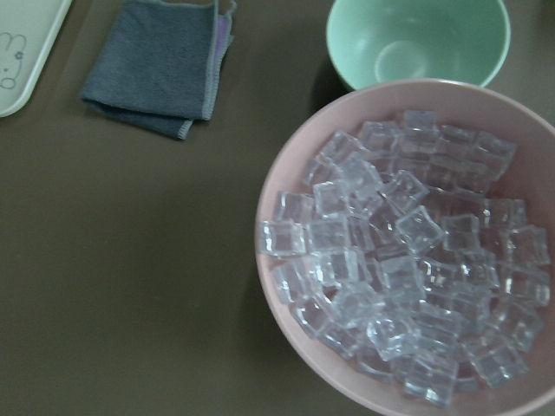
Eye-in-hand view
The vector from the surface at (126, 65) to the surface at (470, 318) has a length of 14.6 inches.
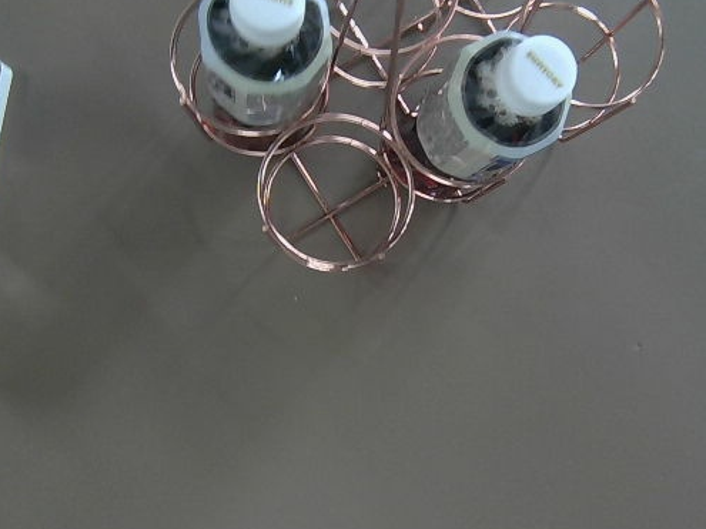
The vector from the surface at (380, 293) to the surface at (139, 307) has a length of 6.9 inches.
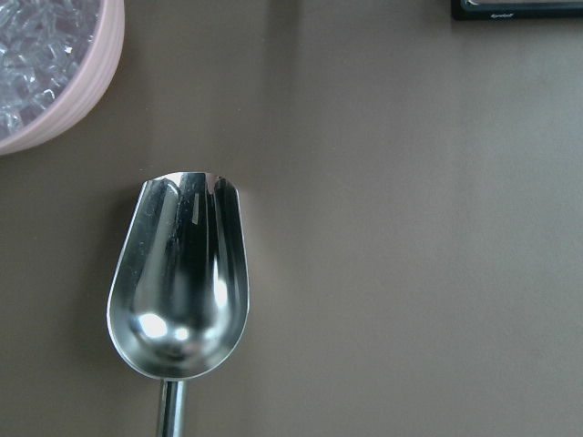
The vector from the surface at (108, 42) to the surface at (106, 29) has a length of 0.4 inches.
